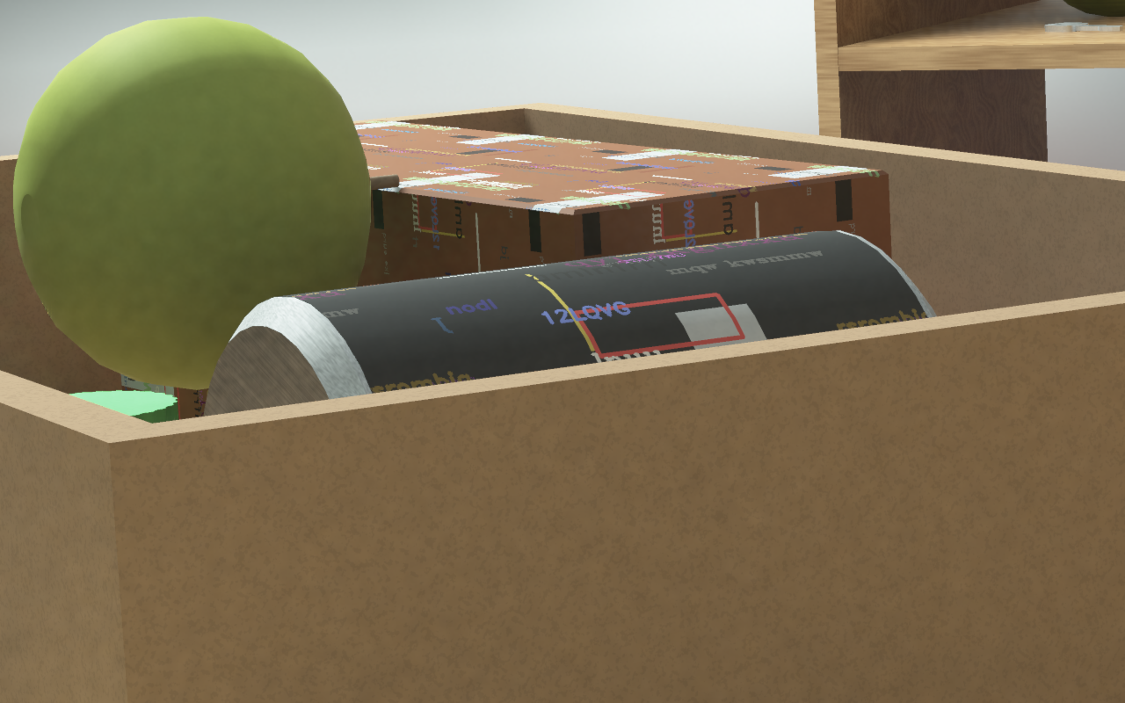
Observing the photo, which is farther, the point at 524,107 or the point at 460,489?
the point at 524,107

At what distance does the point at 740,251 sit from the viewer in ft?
2.019

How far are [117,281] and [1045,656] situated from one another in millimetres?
200

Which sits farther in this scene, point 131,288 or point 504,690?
point 131,288

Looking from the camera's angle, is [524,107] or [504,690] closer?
[504,690]

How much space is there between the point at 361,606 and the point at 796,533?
0.068 meters

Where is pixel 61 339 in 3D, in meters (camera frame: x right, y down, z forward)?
(-0.116, -0.003, 0.865)

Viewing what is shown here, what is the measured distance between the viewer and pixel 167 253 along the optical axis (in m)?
0.663

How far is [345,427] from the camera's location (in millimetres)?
491

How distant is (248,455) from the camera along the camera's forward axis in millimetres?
485

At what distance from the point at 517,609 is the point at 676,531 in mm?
26

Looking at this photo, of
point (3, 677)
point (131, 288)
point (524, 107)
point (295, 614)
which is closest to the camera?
point (295, 614)

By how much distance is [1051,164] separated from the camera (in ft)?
2.402

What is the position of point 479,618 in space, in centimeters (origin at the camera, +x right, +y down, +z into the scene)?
(-1.1, 3.6, 50.4)

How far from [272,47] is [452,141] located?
118 mm

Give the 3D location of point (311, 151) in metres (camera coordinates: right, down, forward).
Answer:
(-0.045, -0.036, 0.672)

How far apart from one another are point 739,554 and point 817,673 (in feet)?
0.073

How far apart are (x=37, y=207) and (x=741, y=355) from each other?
20.0 centimetres

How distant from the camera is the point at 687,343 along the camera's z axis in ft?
1.934

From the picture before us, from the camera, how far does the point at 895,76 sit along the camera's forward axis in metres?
1.918

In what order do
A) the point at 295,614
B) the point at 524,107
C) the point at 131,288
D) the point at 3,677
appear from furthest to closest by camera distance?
the point at 524,107 → the point at 131,288 → the point at 3,677 → the point at 295,614

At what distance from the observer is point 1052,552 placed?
547 millimetres

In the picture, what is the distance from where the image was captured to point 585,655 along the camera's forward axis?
51.2 cm
